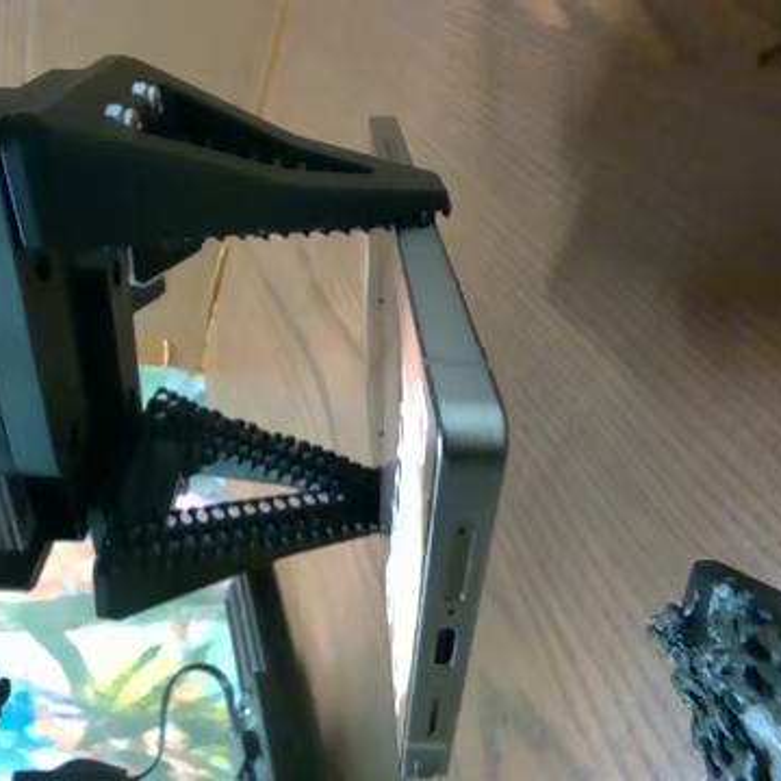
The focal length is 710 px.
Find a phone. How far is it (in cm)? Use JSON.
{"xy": [439, 421], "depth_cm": 8.4}
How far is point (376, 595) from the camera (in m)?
0.355
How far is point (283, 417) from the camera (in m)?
0.525
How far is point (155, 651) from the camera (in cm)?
118.6
